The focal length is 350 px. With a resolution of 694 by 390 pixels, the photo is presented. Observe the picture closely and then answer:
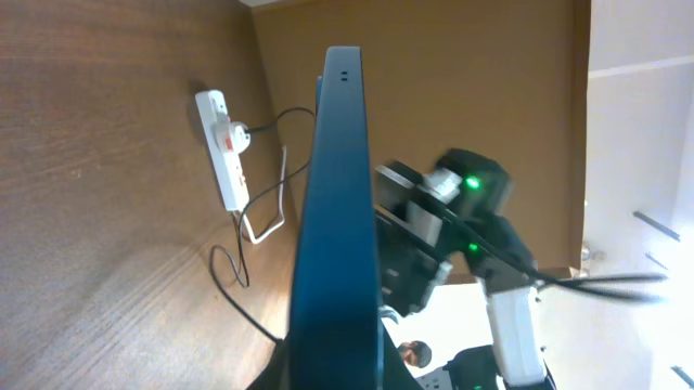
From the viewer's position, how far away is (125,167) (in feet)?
1.296

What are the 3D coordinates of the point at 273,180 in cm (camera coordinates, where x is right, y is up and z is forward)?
(-18.7, 3.9, 88.8)

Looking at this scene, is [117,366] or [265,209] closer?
[117,366]

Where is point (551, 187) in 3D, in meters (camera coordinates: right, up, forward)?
(0.537, 0.021, 0.924)

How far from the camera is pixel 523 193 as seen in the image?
3.068 ft

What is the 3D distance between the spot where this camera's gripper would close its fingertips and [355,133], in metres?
0.051

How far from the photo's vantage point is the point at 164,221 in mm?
450

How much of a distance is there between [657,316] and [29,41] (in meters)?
3.525

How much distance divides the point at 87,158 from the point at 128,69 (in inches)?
5.37

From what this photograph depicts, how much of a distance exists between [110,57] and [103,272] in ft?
0.781

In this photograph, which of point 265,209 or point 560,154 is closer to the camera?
point 265,209

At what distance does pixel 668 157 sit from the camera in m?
2.255

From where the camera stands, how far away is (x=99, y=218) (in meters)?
0.352

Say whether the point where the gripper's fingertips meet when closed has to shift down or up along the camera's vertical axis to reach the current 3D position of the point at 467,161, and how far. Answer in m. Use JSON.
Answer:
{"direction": "up", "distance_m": 0.068}

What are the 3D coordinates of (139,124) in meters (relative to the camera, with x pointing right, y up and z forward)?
(-0.254, 0.088, 0.426)

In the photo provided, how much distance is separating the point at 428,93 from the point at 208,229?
0.619 meters

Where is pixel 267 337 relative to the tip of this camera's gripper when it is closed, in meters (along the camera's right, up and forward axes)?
(-0.164, -0.256, 0.623)

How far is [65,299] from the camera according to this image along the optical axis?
1.001ft

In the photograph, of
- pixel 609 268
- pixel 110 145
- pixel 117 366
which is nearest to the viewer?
pixel 117 366

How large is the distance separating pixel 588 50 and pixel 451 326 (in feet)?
5.172

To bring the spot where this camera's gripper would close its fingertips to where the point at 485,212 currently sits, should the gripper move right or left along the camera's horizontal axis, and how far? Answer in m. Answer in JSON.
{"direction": "right", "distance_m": 0.144}

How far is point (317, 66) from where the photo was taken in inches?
35.62

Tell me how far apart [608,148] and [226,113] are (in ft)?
8.364

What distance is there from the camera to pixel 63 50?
336 millimetres

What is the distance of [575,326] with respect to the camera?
106.37 inches

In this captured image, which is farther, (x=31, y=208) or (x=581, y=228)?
(x=581, y=228)

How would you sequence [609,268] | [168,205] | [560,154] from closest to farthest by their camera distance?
[168,205] → [560,154] → [609,268]
